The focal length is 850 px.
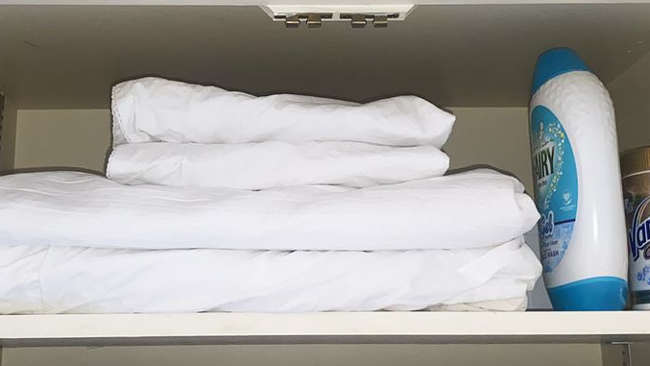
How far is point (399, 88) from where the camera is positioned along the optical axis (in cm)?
106

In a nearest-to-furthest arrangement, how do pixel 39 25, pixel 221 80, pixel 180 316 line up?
pixel 180 316 < pixel 39 25 < pixel 221 80

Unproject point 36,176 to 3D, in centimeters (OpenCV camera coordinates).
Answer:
(-26, -1, 77)

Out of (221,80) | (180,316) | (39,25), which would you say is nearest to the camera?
(180,316)

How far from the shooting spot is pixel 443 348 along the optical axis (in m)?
1.10

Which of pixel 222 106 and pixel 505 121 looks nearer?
pixel 222 106

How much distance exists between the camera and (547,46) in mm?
913

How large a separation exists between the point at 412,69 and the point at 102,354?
1.75ft

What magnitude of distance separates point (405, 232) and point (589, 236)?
179 millimetres

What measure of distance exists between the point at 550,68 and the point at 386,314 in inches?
13.2

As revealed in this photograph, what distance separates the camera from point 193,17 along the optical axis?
81 cm

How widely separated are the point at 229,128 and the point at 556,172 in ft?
1.02

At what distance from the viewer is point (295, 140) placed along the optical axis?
2.57 feet

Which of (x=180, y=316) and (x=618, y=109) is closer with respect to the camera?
(x=180, y=316)

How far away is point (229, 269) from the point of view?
70 cm

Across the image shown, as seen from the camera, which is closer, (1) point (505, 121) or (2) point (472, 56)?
(2) point (472, 56)

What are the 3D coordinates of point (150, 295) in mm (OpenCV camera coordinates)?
(-142, 91, 699)

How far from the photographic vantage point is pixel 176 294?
70cm

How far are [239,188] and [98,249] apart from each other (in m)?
0.13

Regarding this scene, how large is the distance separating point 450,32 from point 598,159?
20 cm

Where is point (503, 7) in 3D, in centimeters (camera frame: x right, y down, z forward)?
(17, -17, 79)

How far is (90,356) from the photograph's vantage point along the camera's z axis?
3.59 feet

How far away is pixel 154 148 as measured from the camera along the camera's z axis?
2.51 ft
